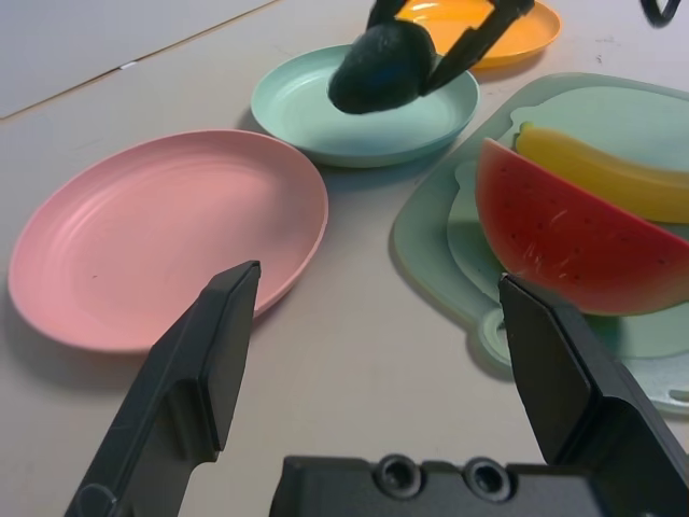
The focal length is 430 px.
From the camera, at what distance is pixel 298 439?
0.642ft

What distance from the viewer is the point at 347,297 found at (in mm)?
248

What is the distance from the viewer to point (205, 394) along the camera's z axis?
8.2 centimetres

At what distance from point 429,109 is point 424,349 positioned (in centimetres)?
23.7

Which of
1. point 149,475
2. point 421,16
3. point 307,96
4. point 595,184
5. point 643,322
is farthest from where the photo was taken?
point 421,16

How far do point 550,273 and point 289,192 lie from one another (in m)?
0.178

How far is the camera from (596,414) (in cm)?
7.8

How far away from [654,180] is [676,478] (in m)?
0.253

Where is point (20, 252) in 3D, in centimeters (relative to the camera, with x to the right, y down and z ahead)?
(-19.7, -0.5, 25.6)

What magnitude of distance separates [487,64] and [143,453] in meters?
0.443

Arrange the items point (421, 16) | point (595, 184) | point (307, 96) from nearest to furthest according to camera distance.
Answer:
1. point (595, 184)
2. point (307, 96)
3. point (421, 16)

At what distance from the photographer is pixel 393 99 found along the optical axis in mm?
276

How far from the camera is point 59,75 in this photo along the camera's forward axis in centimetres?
48.2

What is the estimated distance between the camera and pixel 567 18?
485 mm

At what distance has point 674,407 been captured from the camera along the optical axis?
188 mm

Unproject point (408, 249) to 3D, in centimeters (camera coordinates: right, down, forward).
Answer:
(4.1, -0.7, 26.8)

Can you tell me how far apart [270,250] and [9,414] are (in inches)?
6.26

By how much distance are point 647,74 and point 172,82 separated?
47.0 cm

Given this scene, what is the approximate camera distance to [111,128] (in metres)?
0.395

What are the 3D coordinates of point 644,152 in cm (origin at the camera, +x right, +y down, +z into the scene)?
(22.4, -8.1, 31.3)

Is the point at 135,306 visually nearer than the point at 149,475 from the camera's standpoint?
No

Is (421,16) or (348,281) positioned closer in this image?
(348,281)

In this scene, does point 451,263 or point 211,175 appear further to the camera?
point 211,175
